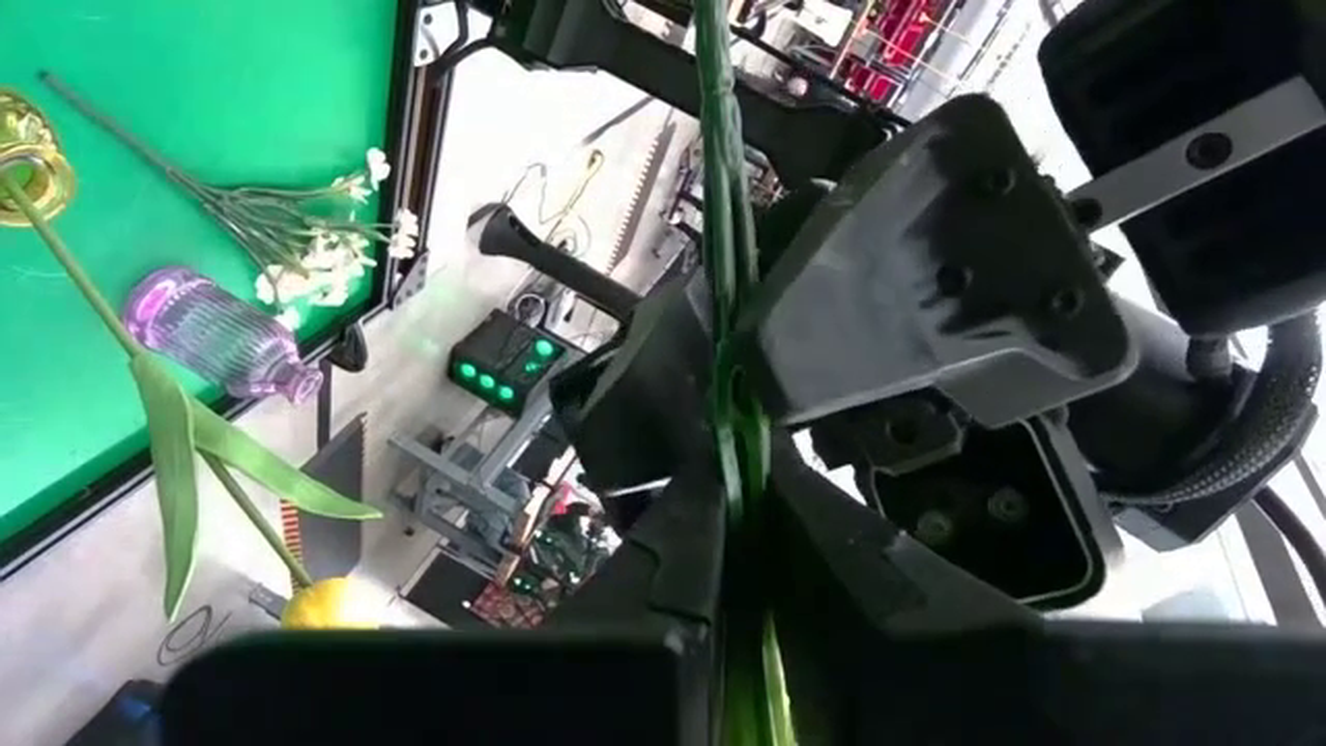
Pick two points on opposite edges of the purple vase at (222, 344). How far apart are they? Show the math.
Actual size ≈ 5.8 cm
Edges: (205, 376), (245, 304)
Size in pixels = √((245 - 205)² + (376 - 304)²) = 82 px
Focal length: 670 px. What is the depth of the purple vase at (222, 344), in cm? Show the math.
Distance = focal length × actual size / size in pixels = 670 × 5.8 / 82 = 47.4 cm
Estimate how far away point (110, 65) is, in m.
0.379
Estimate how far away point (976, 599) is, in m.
0.059
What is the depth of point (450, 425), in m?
4.347
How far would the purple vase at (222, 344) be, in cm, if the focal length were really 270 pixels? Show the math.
Distance = focal length × actual size / size in pixels = 270 × 5.8 / 82 = 19.1 cm
